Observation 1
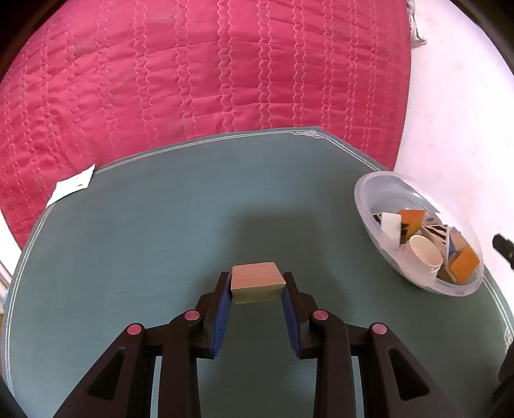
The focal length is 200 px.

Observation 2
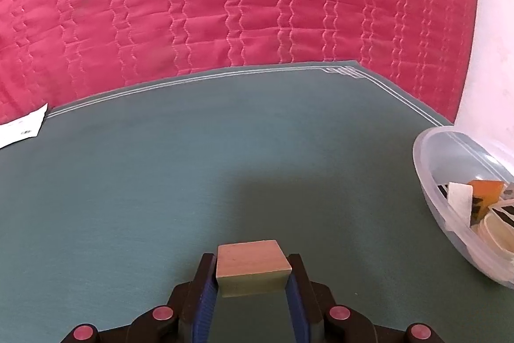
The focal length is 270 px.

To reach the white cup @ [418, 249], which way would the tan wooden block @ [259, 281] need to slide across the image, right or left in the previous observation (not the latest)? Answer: right
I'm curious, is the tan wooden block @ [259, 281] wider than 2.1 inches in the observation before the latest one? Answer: no
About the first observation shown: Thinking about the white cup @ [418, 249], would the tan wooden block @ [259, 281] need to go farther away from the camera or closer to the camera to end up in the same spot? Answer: farther
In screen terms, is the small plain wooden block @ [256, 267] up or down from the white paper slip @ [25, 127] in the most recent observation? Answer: down
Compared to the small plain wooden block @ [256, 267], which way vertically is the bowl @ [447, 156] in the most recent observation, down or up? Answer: up
